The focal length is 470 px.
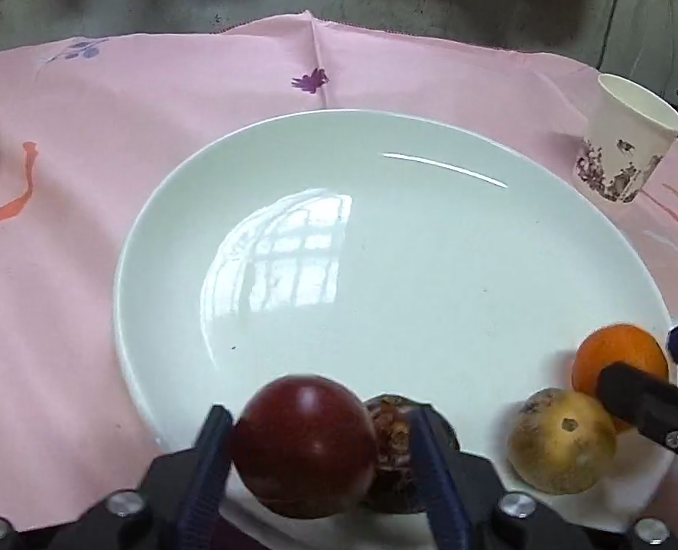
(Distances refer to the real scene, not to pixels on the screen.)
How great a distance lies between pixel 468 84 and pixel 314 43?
14.0 centimetres

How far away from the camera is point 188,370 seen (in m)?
0.163

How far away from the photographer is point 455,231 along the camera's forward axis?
0.252 metres

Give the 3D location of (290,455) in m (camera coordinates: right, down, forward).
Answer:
(-0.010, 0.036, 0.089)

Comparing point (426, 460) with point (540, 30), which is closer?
point (426, 460)

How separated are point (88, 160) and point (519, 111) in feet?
1.100

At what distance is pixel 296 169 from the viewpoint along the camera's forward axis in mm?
250

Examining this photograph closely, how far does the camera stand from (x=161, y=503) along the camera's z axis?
0.075 meters

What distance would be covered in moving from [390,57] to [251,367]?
334 mm

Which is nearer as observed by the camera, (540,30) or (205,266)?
(205,266)

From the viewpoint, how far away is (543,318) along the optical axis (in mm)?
219

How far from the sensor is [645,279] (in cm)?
21.3

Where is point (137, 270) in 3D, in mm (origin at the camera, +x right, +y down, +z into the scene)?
(-78, -2, 171)

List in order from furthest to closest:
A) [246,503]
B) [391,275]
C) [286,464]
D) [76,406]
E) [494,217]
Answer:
[494,217] → [391,275] → [76,406] → [246,503] → [286,464]

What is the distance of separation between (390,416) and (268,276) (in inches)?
3.62

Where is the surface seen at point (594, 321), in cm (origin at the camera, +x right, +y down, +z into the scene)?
(13.3, 2.3, 21.9)

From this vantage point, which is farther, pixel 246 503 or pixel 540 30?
pixel 540 30

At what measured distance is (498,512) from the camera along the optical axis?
7.2cm

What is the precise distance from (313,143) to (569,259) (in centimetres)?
15.9

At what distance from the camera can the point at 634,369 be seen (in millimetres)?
132

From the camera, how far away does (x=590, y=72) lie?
48.1 cm

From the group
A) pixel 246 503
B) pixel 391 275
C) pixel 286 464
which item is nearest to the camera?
pixel 286 464

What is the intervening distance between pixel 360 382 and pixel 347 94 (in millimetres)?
228
